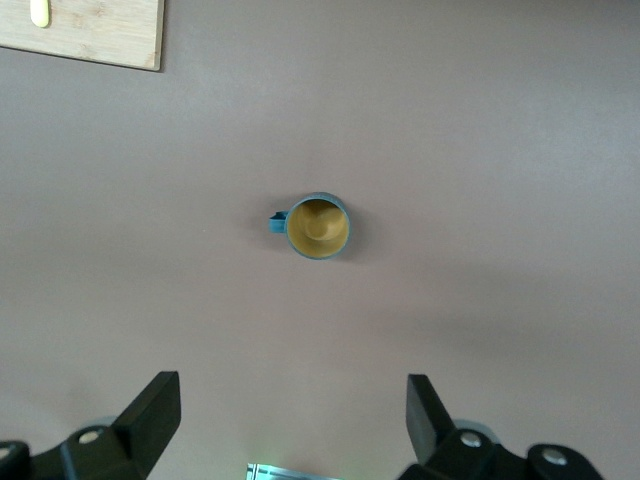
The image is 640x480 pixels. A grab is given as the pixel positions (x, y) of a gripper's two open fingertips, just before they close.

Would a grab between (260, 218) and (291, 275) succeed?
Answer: No

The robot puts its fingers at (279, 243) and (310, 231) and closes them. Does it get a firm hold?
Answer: Yes

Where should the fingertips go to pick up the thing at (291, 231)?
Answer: [[288, 204], [318, 263]]

